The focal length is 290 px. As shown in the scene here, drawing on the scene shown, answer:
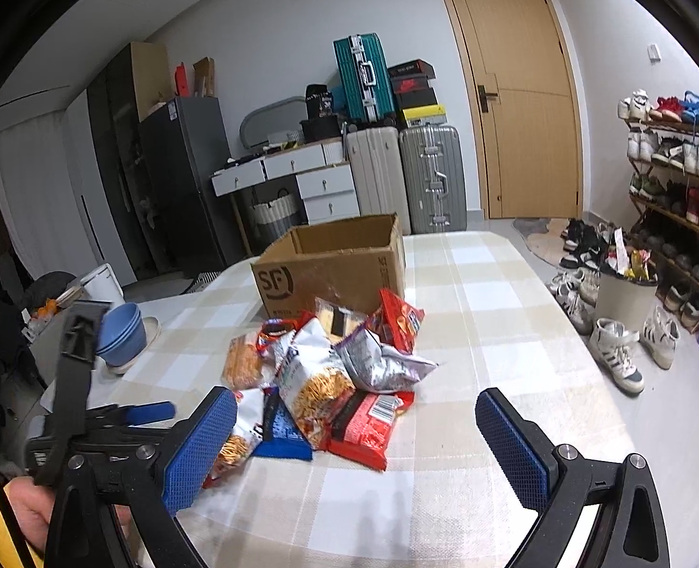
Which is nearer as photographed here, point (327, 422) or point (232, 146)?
point (327, 422)

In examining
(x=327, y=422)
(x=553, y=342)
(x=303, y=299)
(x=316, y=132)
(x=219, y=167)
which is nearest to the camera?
(x=327, y=422)

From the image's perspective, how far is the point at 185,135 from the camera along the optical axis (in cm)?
166.8

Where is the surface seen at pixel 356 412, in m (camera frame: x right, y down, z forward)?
(0.005, 0.111, 0.234)

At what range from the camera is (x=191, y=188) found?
6.096 feet

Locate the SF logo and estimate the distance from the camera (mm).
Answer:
(274, 281), 399 mm

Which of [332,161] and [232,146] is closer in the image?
[332,161]

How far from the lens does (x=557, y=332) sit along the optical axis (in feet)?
0.951

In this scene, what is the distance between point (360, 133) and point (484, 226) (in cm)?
113.4

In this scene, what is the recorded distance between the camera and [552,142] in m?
1.653

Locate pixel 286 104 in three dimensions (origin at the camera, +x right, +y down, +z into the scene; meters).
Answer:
(-0.484, -1.386, 1.893)

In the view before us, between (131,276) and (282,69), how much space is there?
2.509 meters

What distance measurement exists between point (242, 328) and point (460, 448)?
37.0cm

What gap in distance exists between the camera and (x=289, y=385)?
244 mm

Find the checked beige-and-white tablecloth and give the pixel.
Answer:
(485, 284)

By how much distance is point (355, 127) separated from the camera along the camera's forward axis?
65.67 inches

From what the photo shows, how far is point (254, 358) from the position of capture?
0.332 m

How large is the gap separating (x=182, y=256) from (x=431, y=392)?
98.78 inches

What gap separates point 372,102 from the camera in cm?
156.3

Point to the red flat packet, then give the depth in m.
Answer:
(367, 426), 0.223 m
